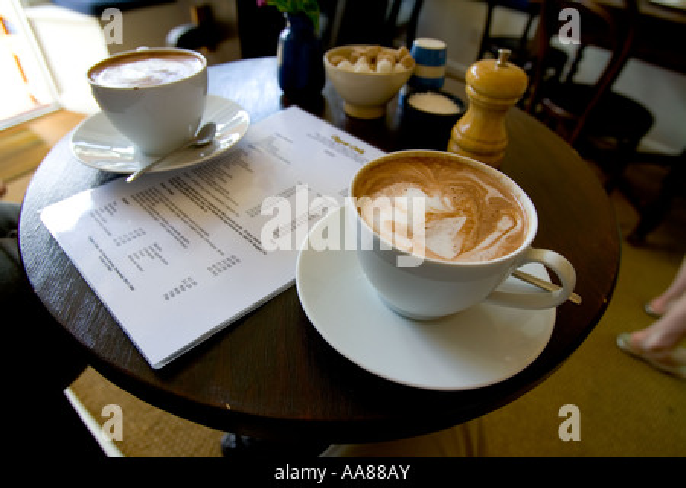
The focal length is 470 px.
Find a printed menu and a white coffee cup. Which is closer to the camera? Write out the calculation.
Printed menu: pixel (206, 232), depth ≈ 35.7 cm
White coffee cup: pixel (450, 276), depth ≈ 25.6 cm
Depths: 25.6 < 35.7
Answer: white coffee cup
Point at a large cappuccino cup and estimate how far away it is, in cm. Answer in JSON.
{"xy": [447, 237], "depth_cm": 28.9}
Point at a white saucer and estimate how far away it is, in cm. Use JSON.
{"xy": [418, 342], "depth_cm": 28.6}
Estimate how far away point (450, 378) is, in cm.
26.5
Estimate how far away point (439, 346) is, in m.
0.28
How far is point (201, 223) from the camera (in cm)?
36.6
